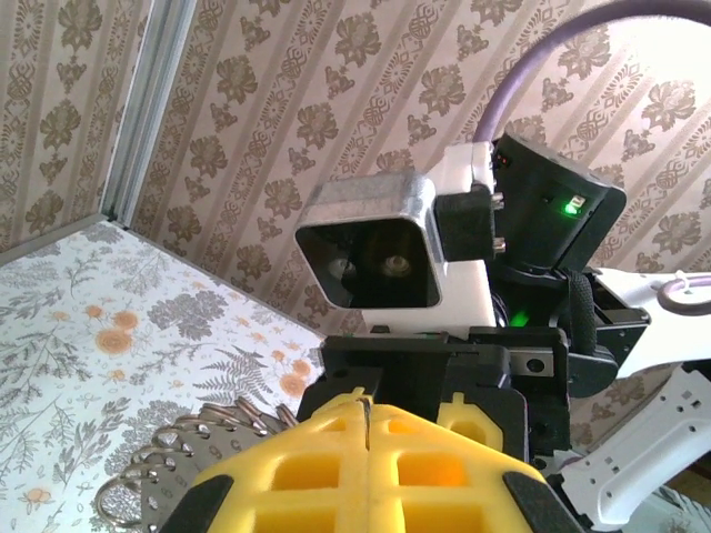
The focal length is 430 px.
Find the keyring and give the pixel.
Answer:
(178, 455)

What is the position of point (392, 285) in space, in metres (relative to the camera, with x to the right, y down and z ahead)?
(0.011, 0.006, 0.146)

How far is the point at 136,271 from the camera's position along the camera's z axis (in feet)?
2.115

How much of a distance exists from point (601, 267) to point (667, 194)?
0.139 meters

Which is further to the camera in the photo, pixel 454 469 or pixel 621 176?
pixel 621 176

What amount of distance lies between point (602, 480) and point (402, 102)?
1.766 ft

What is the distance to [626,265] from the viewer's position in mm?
691

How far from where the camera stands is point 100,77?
58.4 cm

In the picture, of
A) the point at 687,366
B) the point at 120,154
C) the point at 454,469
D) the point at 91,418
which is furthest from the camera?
the point at 120,154

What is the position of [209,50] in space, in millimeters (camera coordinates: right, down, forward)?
(-226, -327, 648)

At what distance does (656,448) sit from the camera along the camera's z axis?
414 millimetres

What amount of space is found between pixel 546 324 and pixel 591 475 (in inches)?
12.61

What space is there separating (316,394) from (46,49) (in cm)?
55.4

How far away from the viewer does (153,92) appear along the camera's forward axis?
0.670 meters

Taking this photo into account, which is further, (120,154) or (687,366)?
(120,154)

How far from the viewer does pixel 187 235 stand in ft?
2.576

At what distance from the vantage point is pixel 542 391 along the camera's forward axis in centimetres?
15.8

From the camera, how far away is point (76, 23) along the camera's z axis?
0.502 m
